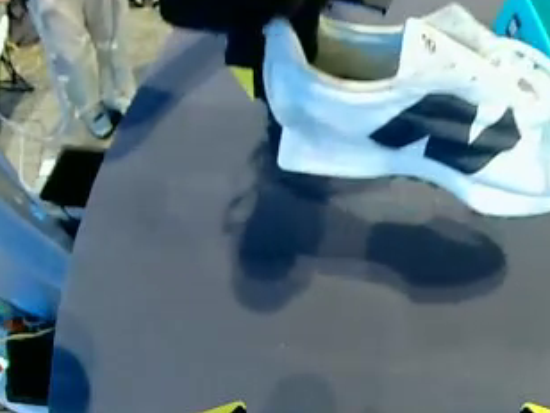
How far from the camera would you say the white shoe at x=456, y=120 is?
Close to 209 millimeters.
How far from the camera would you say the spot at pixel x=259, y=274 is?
Close to 437 millimeters.
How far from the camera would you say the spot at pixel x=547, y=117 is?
Close to 196 millimeters.
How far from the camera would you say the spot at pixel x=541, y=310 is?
Close to 378 millimeters.
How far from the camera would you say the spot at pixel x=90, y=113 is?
Close to 1532 millimeters.
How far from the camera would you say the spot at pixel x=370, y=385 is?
Close to 364 millimeters.
